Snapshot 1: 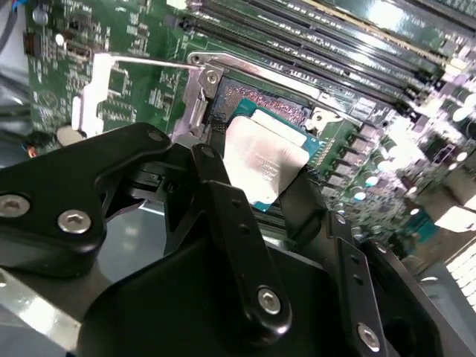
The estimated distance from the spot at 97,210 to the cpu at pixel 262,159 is 93 mm.
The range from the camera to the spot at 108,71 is 136 mm.
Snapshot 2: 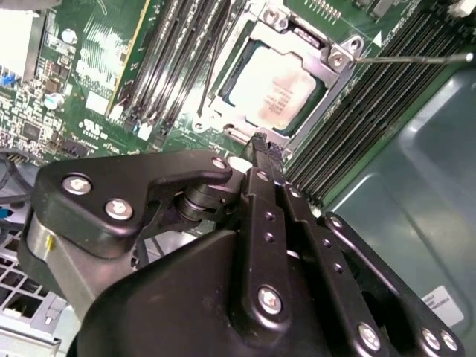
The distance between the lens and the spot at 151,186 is 85 mm.
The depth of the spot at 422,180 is 168 mm.
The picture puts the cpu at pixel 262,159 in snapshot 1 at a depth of 147 mm.
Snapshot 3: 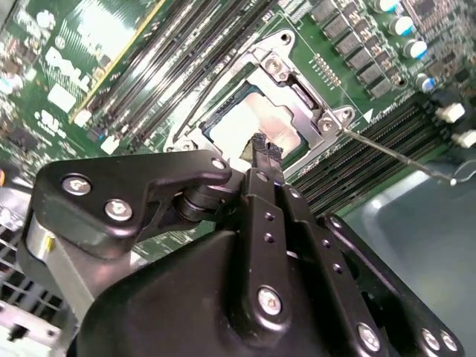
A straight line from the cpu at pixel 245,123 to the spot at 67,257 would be 122 mm long.
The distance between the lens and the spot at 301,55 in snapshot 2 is 170 mm.
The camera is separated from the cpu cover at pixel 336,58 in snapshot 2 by 172 mm.
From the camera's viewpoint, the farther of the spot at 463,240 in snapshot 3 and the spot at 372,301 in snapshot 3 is the spot at 463,240 in snapshot 3.
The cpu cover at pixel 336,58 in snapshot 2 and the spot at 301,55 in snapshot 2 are 21 mm apart.
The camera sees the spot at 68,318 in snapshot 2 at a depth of 193 mm.
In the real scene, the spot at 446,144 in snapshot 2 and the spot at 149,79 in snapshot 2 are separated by 180 mm, point to point.
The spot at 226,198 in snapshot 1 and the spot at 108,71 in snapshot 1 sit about 94 mm from each other.
